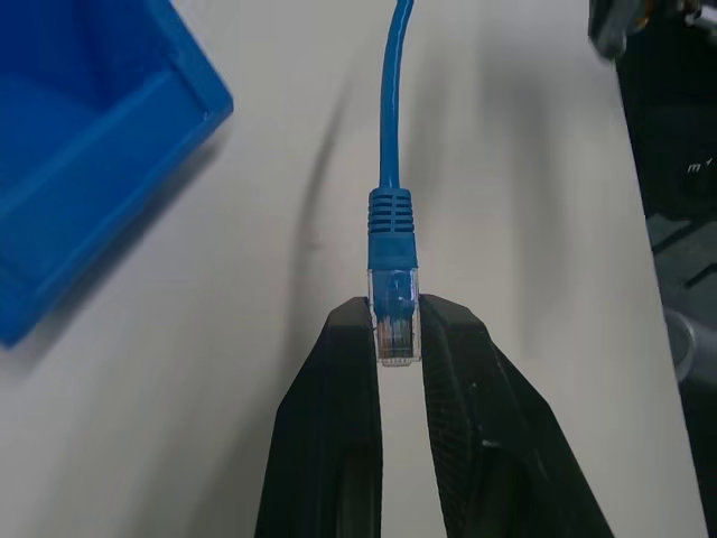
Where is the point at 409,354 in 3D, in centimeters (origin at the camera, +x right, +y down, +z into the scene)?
(1.1, 1.8, 9.6)

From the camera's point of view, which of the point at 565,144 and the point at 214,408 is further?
the point at 565,144

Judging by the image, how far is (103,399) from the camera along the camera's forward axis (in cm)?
13.9

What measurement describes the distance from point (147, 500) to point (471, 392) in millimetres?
112

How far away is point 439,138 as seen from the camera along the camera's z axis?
0.747 feet

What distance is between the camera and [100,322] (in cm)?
14.9

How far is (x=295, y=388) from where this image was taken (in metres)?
0.068

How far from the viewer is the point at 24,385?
13.6 centimetres

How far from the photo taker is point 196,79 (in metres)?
0.172

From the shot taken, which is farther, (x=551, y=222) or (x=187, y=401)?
(x=551, y=222)

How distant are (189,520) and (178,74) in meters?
0.155

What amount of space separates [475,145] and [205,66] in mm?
136

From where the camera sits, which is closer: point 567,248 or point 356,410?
point 356,410

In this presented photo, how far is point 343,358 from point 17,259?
10.7cm

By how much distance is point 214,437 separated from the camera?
0.139 m

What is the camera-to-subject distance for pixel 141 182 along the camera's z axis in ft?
0.507

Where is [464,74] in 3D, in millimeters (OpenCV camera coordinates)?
(62, -115, 258)
